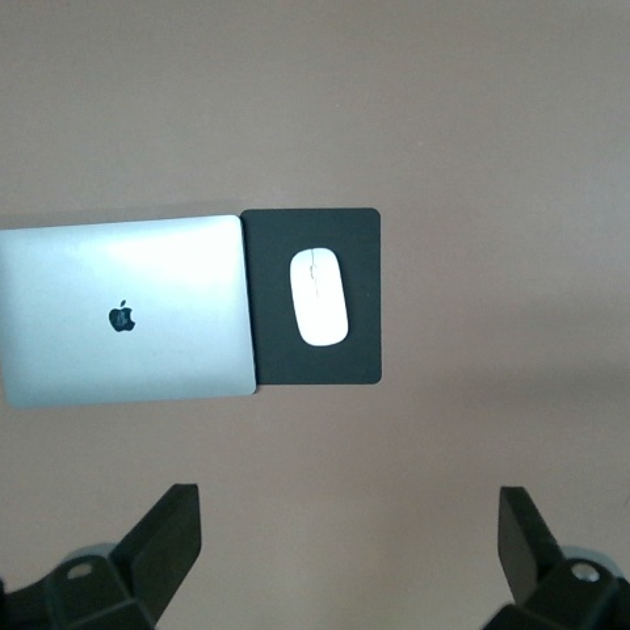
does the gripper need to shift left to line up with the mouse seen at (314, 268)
Yep.
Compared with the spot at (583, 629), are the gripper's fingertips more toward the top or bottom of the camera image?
Top.
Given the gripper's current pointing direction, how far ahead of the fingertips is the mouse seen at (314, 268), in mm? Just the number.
428
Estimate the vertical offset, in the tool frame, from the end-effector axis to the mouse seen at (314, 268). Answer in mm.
85 up
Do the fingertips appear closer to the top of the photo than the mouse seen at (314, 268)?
Nope.
